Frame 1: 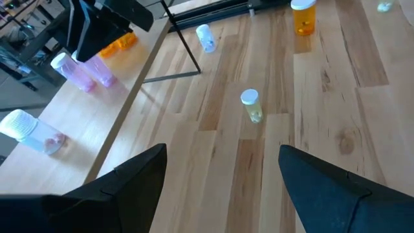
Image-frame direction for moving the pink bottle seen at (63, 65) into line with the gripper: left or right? right
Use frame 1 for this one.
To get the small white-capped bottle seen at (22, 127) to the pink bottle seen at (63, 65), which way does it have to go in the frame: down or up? up
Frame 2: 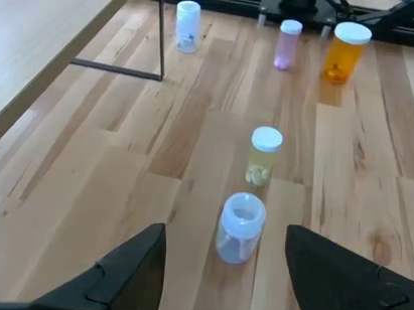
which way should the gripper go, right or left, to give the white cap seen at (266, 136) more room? left
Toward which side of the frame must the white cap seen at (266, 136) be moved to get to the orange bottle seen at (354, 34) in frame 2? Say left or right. right
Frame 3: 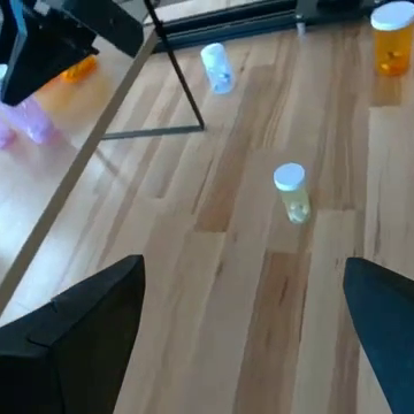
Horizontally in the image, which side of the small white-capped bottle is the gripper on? left
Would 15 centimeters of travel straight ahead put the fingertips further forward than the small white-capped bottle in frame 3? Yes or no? No.
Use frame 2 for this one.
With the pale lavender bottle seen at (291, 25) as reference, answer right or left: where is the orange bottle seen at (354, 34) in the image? right
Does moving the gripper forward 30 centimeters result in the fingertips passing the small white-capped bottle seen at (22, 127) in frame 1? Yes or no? Yes.
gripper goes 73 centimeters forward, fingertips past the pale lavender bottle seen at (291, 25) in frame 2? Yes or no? Yes.
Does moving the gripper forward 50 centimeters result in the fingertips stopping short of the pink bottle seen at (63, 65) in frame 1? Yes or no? No.
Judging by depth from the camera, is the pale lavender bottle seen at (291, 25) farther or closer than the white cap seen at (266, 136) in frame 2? farther
